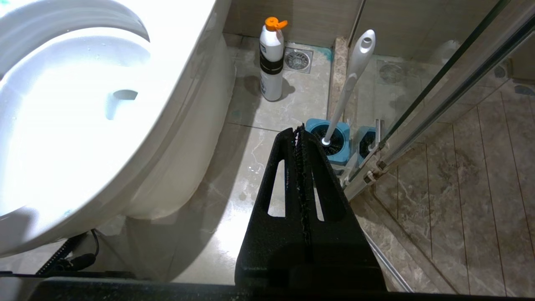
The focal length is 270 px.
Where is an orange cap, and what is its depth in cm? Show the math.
Location: (273, 25)
Opposite edges: (265, 24), (287, 24)
Span in pixels = 287 - 265 = 22 px
Real span ≈ 5.5 cm
Depth = focal length · real span / span in pixels = 270 · 5.5 / 22 = 67.5 cm
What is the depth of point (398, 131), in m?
0.361
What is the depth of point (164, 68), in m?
0.388
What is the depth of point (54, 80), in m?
0.515
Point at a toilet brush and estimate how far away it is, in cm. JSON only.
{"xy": [331, 131], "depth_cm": 57.9}
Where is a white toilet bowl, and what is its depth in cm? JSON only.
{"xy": [118, 74], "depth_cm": 56.8}
